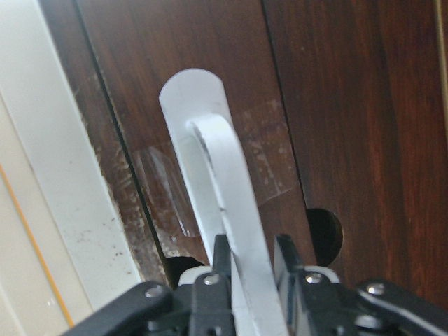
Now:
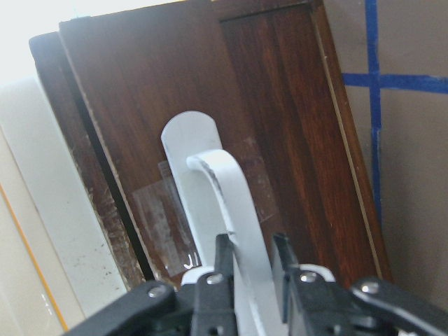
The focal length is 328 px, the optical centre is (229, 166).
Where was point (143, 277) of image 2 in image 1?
[160, 264]
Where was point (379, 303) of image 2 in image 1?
on the gripper
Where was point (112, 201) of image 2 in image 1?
[125, 166]
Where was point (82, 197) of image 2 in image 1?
[88, 157]
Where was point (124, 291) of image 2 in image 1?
[137, 278]
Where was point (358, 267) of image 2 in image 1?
[434, 277]
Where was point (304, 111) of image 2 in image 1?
[397, 64]
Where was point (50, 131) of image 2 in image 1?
[49, 66]
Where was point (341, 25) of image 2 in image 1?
out of view
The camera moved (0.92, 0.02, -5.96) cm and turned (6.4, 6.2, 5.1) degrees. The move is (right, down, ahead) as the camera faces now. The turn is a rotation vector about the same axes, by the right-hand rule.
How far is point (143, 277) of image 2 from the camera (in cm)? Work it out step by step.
Same point in image 1: (160, 264)
Lens distortion: small
With the camera's turn undone = (160, 264) rotated by (-6.4, -6.2, -5.1) degrees = (130, 317)
Parallax in y = 317 − 277 = 40 px
Pixels from centre = 317 − 166 = 151 px
Depth = (focal length × move down − pixels from centre × move ahead) ÷ parallax = (328 × 0.02 − 151 × (-5.96)) ÷ 40 = (6.56 − (-899.96)) ÷ 40 = 906.52 ÷ 40 = 22.7 cm
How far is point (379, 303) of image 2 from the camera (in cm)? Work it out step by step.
Same point in image 1: it moves with the camera, so can't triangulate
Estimated depth ≈ 9.7 cm
